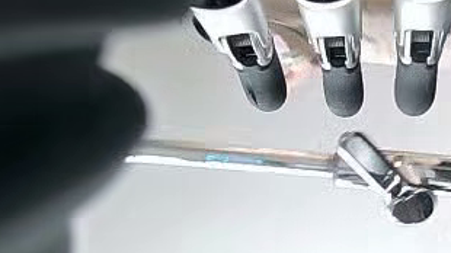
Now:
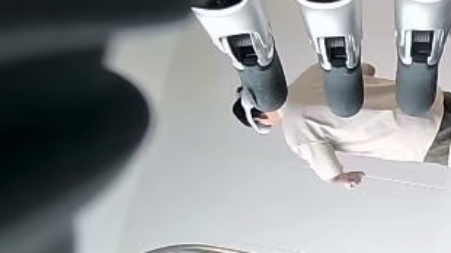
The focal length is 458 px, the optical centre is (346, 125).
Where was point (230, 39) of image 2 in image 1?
on the gripper
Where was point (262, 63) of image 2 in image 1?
on the gripper
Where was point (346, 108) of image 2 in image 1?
on the gripper
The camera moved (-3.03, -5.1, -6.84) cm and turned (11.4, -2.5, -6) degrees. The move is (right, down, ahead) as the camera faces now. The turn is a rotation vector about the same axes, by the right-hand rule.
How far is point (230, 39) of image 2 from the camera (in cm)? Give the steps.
Match in image 1: it moves with the camera, so can't triangulate
Depth by eye: about 14.9 cm
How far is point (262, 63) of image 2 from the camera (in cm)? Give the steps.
Match in image 1: it moves with the camera, so can't triangulate
Depth by eye: about 16.7 cm
